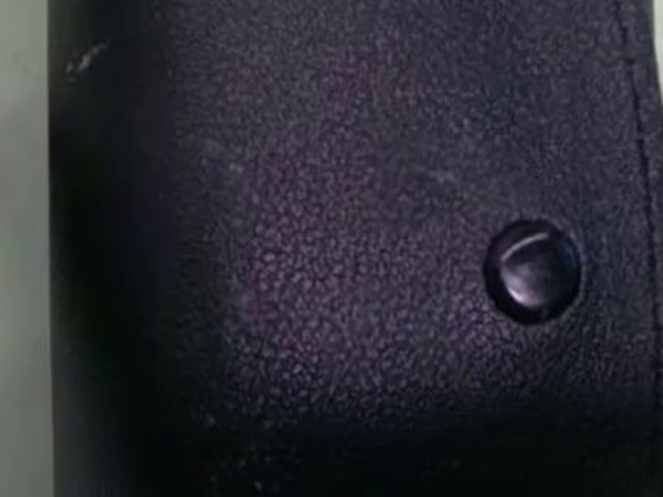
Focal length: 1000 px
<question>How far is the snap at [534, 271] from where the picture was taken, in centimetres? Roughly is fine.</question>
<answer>10 centimetres</answer>
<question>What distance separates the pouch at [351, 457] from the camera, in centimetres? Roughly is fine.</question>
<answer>9 centimetres</answer>
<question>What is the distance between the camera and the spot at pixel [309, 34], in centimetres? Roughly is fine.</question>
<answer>9 centimetres</answer>
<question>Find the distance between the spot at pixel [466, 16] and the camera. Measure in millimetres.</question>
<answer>96 millimetres</answer>
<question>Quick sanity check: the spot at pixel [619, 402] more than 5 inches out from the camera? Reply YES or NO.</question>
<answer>NO</answer>
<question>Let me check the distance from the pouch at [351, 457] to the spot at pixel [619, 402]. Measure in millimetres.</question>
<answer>27 millimetres</answer>
